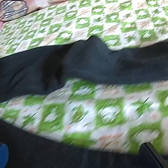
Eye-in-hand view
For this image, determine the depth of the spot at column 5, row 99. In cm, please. 26.6
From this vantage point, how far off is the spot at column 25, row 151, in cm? 16.9
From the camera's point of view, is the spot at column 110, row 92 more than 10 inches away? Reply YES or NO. NO
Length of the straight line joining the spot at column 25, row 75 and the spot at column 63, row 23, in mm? 205
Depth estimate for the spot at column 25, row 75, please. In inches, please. 11.4
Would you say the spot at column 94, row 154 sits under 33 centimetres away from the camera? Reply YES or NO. YES
